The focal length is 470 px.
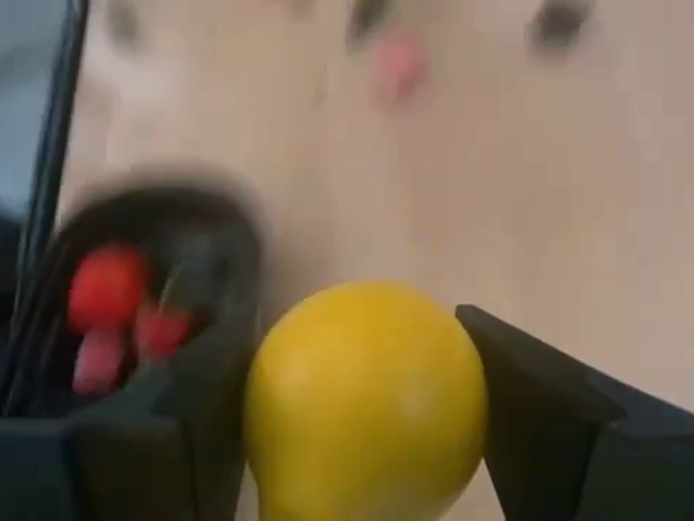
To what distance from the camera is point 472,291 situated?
0.254 metres

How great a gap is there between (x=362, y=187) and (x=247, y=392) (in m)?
0.227

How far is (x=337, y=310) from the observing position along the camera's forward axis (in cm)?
8.1

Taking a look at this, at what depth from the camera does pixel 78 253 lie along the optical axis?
28.7 centimetres

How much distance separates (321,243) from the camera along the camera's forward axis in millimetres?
291

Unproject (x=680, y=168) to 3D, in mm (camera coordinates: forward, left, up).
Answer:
(243, -166, 46)

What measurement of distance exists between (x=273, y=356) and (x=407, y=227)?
8.17 inches

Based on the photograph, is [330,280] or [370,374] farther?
[330,280]

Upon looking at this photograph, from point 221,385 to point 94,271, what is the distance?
0.802 ft

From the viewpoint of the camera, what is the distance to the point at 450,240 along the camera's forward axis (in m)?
0.267

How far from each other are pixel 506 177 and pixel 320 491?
0.767 feet

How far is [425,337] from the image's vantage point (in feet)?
0.256

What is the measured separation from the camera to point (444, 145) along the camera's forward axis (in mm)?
287

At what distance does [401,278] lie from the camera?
0.269 meters

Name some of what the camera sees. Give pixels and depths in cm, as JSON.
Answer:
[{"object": "lemon", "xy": [367, 398], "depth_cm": 7.1}]

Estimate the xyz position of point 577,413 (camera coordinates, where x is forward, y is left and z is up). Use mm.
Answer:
(65, -31, -20)

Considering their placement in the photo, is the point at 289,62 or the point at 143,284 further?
the point at 289,62

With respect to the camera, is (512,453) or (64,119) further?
(64,119)
